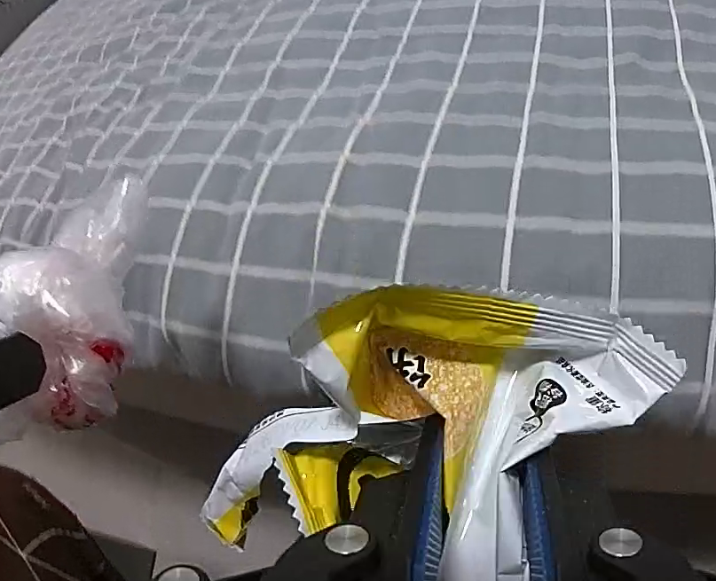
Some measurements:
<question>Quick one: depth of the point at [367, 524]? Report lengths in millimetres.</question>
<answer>~85 mm</answer>
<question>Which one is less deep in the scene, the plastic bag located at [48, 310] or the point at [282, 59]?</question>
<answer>the plastic bag located at [48, 310]</answer>
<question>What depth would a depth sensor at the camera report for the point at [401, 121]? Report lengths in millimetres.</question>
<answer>~311 mm</answer>
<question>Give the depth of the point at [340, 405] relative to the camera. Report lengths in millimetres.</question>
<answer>~112 mm</answer>
